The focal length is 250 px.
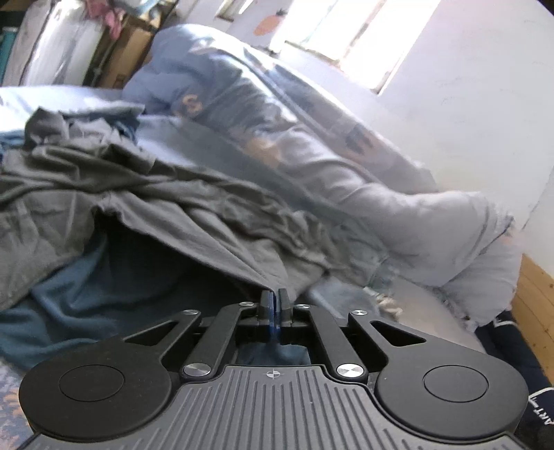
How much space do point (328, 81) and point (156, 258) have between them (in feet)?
3.654

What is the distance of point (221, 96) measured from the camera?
53.1 centimetres

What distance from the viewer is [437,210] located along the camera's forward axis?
546 mm

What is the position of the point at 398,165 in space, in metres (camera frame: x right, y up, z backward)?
(0.382, 0.204, -0.715)

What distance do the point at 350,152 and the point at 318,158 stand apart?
208 millimetres

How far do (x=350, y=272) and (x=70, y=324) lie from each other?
1.317 ft

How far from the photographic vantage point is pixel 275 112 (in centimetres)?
54.9

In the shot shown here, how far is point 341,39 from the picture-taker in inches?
39.00

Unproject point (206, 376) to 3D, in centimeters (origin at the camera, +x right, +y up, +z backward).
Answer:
(-1.6, -3.4, -5.4)

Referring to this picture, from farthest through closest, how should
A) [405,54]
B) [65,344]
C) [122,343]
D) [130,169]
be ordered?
[405,54] > [130,169] > [65,344] > [122,343]

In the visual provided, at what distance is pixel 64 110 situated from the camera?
33.4 cm

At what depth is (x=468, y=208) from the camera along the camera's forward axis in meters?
0.582

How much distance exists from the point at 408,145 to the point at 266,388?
1.222m

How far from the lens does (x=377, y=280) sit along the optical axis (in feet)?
1.486

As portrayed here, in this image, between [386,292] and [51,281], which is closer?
[51,281]

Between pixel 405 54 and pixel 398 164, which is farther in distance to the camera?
pixel 405 54

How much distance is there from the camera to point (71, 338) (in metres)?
0.117

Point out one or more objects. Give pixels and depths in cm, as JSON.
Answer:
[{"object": "grey T-shirt", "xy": [121, 194], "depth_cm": 22.0}, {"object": "blue T-shirt", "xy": [69, 305], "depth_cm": 12.9}]
